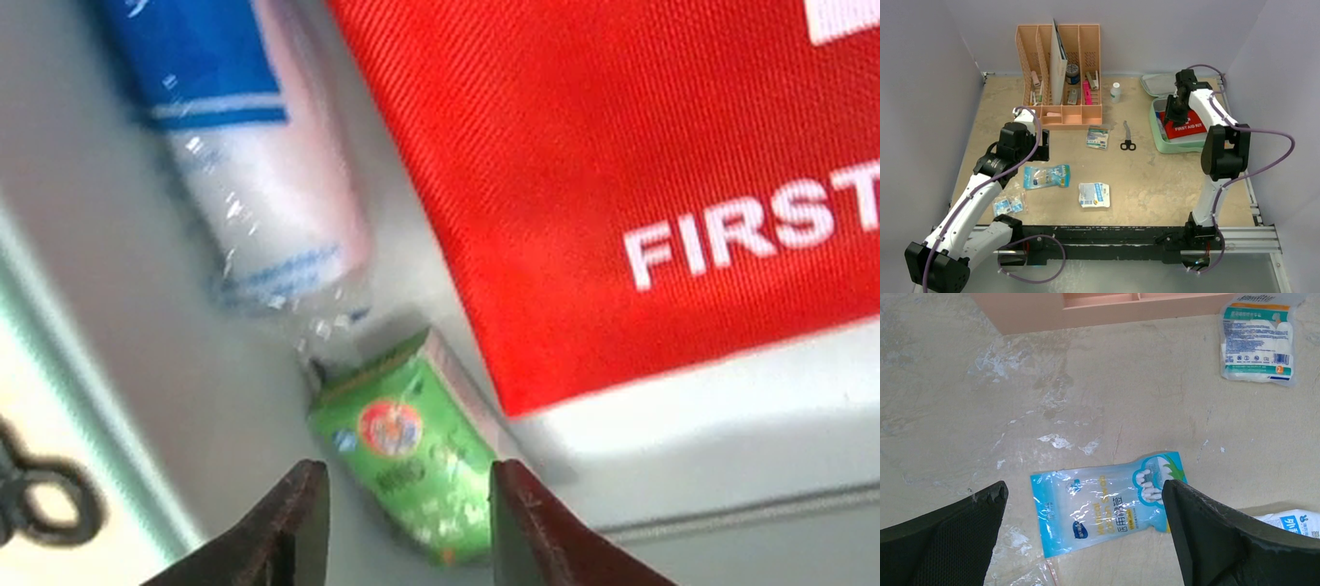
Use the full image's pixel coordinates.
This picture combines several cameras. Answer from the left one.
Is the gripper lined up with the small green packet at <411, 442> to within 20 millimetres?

No.

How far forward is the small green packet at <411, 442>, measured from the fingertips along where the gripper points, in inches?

Roughly 1.3 inches.

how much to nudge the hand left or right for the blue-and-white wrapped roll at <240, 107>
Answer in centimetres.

3.0 centimetres left.

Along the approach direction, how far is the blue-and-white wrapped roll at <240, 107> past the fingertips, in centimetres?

Roughly 5.3 centimetres.

